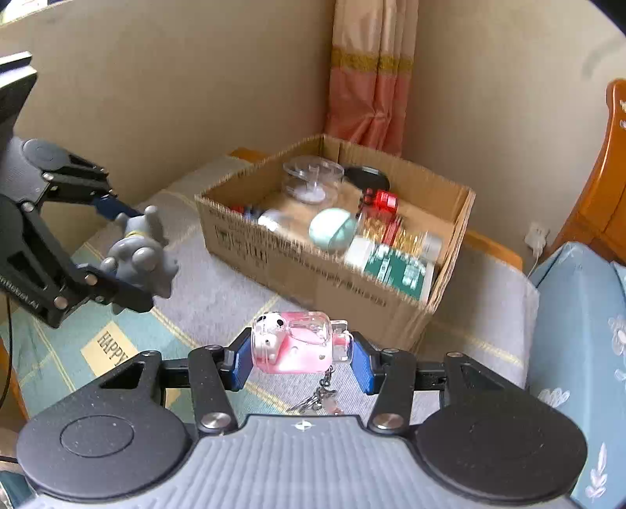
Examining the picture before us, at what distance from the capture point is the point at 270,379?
0.233 meters

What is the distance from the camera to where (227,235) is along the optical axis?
11.14 inches

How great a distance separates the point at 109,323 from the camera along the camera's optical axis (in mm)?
255

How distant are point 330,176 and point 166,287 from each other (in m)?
0.253

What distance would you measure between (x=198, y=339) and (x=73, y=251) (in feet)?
1.057

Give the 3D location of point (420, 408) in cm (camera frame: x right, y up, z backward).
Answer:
(10.1, -12.0, -21.5)

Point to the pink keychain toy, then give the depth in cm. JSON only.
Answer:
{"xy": [295, 346], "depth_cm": 12.7}

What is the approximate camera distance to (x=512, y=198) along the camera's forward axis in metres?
0.864

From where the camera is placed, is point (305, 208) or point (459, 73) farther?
point (459, 73)

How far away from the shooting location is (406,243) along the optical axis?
27.7 centimetres

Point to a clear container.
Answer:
(310, 180)

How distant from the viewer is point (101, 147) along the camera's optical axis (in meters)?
0.348

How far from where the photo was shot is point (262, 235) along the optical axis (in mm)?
252

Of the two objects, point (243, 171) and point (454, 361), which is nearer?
point (454, 361)

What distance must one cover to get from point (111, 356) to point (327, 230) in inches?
10.20

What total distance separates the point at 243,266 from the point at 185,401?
0.486 feet

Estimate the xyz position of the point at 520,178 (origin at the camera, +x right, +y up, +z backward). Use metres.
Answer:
(0.792, 0.327, -0.801)

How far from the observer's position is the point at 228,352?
104 millimetres

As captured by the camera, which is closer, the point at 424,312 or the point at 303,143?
the point at 424,312
